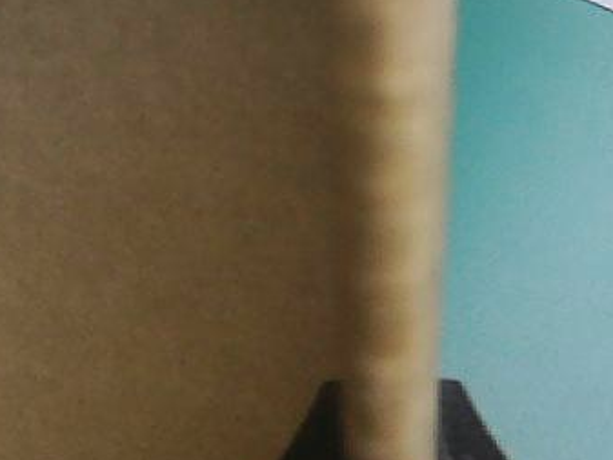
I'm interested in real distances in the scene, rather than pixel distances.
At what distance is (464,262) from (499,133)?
90 mm

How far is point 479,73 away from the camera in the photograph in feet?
1.834

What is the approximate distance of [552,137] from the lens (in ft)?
1.746

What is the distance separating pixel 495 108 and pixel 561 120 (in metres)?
0.041

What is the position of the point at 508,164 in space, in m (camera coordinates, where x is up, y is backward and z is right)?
(0.039, -0.527, 0.120)

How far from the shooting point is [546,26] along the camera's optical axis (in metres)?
0.572

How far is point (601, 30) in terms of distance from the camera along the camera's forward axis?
0.566 m

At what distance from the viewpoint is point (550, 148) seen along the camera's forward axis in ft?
1.736

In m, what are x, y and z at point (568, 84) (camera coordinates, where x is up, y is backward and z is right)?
(0.091, -0.549, 0.163)

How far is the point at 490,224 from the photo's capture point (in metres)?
0.510

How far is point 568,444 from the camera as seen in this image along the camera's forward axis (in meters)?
0.448

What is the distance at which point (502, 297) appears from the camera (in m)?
0.488

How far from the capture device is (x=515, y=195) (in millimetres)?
517

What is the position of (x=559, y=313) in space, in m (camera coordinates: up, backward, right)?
(-0.046, -0.481, 0.137)

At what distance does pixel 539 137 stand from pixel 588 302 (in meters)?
0.110
